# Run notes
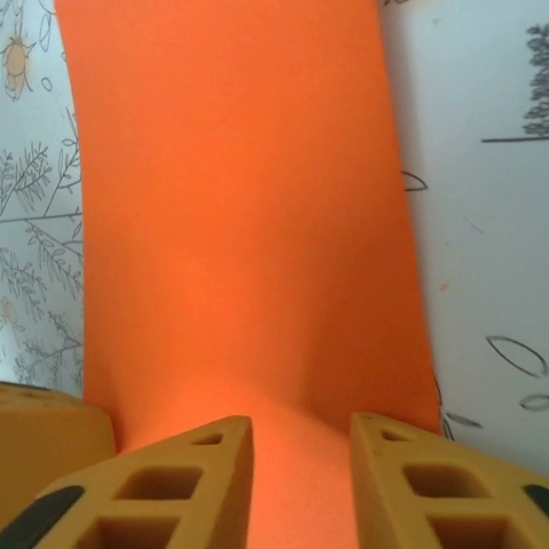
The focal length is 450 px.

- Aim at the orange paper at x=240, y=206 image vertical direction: Up.
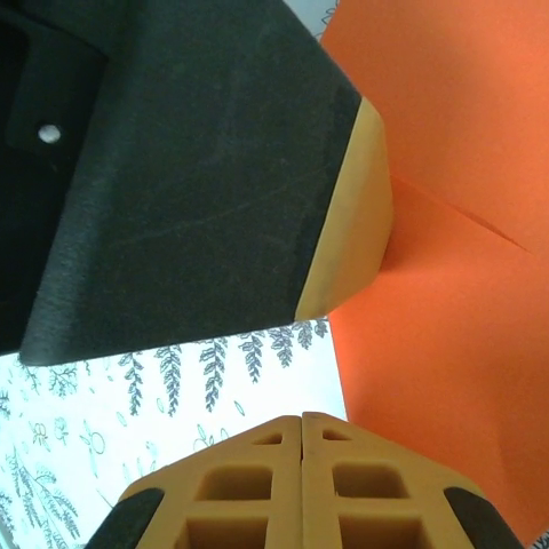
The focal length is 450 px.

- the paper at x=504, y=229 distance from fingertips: 5.9 centimetres.
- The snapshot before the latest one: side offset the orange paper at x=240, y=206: 1.4 centimetres to the left.
